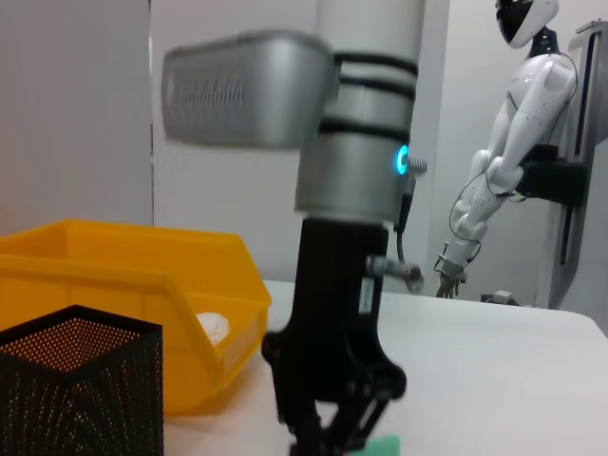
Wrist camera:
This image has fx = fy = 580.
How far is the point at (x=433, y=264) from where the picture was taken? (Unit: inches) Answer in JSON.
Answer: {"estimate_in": 92.0}
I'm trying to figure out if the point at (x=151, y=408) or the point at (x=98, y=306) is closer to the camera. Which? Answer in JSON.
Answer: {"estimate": "point at (x=151, y=408)"}
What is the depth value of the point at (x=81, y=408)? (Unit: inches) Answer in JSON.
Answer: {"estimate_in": 11.5}
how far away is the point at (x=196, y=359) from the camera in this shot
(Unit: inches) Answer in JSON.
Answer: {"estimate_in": 16.8}
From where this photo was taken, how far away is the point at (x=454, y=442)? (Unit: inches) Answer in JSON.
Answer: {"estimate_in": 17.1}
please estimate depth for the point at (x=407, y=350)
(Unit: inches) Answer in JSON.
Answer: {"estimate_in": 23.6}
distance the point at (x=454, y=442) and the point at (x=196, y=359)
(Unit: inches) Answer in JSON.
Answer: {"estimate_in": 7.9}
